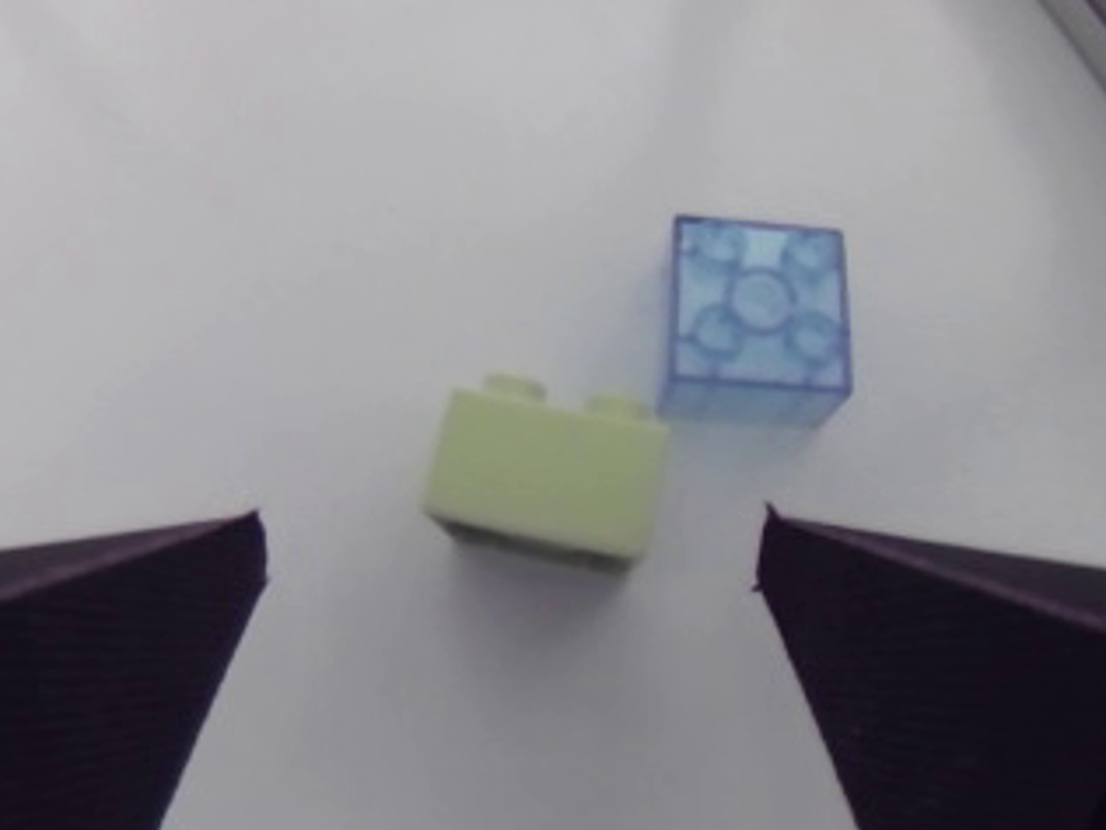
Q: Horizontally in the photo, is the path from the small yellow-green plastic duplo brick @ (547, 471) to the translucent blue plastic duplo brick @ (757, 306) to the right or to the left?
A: right
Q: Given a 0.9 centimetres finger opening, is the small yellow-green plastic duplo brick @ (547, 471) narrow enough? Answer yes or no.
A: no
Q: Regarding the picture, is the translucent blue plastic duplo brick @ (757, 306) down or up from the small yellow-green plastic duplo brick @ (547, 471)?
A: up
